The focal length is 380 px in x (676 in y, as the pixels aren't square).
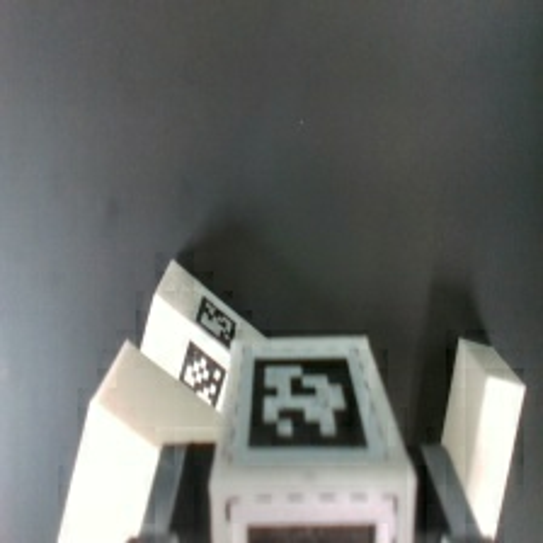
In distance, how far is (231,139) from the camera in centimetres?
20.2

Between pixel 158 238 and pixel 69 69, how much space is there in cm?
6.5

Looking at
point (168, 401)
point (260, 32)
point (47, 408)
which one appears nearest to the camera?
point (168, 401)

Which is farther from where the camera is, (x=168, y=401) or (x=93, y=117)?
(x=93, y=117)

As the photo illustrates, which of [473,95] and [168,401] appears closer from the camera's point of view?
[168,401]

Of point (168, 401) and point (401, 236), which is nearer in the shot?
point (168, 401)

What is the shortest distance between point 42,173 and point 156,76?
0.068 meters

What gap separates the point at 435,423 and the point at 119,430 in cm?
18.1

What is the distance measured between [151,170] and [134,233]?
22mm

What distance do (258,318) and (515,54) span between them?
6.16 inches

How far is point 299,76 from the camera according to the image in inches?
7.83

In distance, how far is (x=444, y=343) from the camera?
220 millimetres

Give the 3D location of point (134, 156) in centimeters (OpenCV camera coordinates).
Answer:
(-7.4, -3.3, 20.3)

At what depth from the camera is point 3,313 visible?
212 mm

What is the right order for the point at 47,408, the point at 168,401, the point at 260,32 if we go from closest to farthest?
the point at 168,401 < the point at 260,32 < the point at 47,408

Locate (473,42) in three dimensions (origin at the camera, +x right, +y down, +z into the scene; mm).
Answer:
(102, -65, 198)

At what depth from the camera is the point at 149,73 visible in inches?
7.77

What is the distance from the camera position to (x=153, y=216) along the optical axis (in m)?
0.207

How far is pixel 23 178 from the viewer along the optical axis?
0.665 feet

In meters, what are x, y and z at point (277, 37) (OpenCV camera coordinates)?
(0.001, -0.066, 0.196)

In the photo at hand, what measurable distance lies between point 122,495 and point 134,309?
10.5 centimetres

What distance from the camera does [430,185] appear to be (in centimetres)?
20.8

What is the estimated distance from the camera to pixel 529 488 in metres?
0.234
